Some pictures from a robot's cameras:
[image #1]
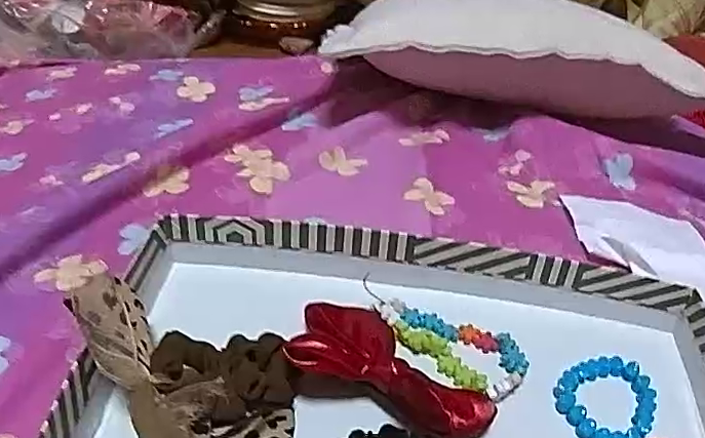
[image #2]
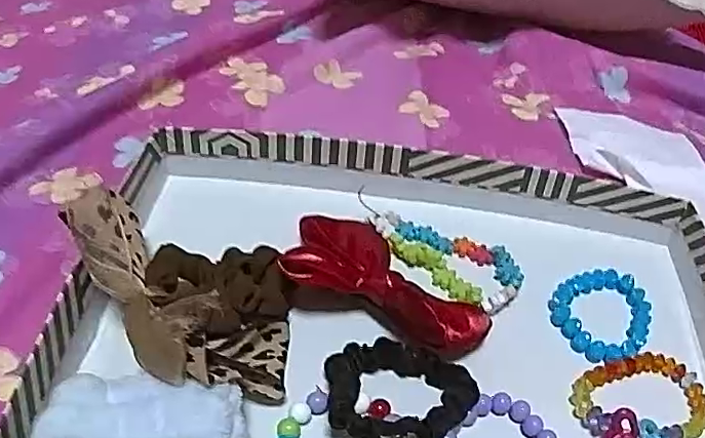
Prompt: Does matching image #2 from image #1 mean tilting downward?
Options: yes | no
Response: yes

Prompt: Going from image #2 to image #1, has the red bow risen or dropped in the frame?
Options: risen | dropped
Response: dropped

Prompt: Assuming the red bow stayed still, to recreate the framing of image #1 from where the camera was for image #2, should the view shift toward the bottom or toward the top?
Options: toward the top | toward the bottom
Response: toward the top

